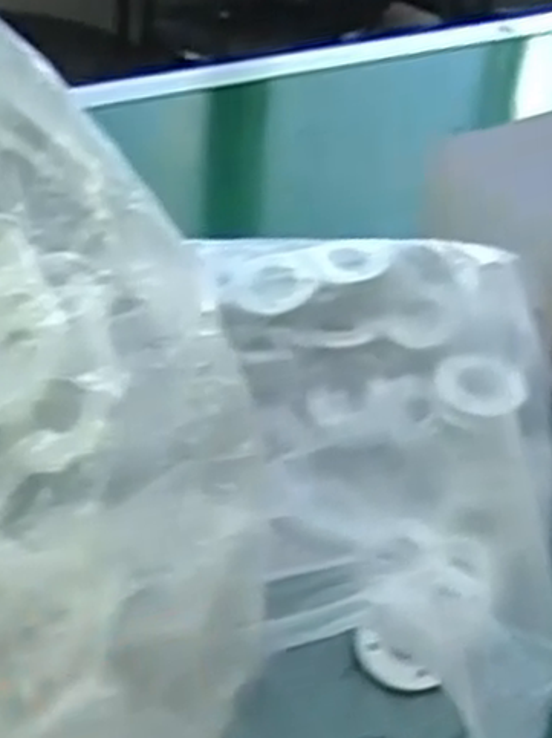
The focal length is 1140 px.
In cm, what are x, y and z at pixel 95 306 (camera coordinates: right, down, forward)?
(-7.0, -2.4, 44.5)

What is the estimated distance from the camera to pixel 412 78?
1.143 metres

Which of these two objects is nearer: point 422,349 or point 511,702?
point 511,702

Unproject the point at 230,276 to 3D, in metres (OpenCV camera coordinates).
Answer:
(-0.024, -0.048, 0.591)

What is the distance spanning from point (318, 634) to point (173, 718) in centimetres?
6.5

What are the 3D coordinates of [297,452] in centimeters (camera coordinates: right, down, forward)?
(1.0, 4.0, 54.7)

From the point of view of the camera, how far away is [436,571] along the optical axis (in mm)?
521

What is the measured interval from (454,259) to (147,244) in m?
0.194

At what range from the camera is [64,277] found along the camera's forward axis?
45.4 centimetres

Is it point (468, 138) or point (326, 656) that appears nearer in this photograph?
point (326, 656)

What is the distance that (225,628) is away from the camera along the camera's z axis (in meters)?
0.424

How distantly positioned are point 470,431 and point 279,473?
96 millimetres

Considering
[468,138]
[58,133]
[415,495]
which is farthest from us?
[468,138]

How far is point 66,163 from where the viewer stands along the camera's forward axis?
1.595 feet

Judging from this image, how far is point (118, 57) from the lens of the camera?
2.005 metres

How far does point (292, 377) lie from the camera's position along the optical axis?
56.2 cm

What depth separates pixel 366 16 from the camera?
2.015 m

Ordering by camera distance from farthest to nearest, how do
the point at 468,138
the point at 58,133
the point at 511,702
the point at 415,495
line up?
the point at 468,138, the point at 415,495, the point at 58,133, the point at 511,702

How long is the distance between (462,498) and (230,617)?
151mm

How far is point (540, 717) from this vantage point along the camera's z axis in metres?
0.436

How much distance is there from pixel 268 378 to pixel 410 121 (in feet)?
2.207

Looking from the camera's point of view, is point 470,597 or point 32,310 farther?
point 470,597

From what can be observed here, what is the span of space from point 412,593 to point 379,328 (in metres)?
0.181
